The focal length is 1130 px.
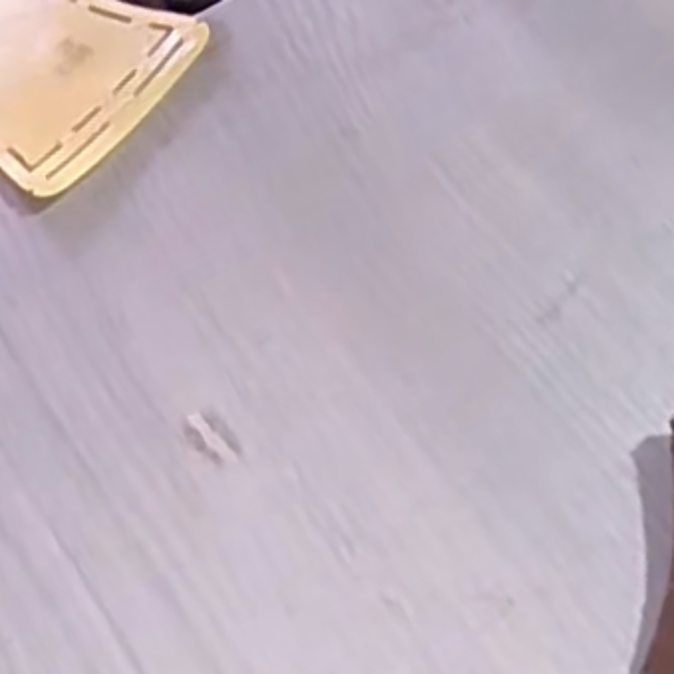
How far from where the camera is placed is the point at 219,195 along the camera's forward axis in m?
0.32

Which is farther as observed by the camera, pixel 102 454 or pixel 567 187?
pixel 567 187

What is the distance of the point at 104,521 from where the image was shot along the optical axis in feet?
0.90

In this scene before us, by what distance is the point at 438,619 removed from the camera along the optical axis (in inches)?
10.60

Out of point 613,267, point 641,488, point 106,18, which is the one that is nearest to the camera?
point 641,488

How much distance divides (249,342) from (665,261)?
117 millimetres

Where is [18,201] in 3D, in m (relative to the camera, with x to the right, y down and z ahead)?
(-0.090, -0.038, 0.312)

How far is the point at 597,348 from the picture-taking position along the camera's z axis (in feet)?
0.99

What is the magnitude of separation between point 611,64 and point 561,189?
0.05m

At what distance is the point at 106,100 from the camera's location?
32.8 centimetres

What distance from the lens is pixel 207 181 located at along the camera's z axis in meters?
0.32

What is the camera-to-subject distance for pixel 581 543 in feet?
0.91

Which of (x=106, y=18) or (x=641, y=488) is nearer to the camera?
(x=641, y=488)

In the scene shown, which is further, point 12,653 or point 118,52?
point 118,52

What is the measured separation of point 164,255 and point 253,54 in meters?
0.07

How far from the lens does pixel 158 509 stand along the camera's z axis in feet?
0.90

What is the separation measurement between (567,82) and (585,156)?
28mm

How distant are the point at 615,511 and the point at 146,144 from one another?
6.46 inches

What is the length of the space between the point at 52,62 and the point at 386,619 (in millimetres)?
192

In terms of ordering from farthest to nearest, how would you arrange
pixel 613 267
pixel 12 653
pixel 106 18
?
pixel 106 18
pixel 613 267
pixel 12 653

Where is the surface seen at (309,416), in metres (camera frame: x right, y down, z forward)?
(-0.007, 0.020, 0.291)

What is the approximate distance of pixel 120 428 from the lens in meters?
0.29

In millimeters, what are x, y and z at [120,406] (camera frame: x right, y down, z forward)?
(-56, 18, 289)
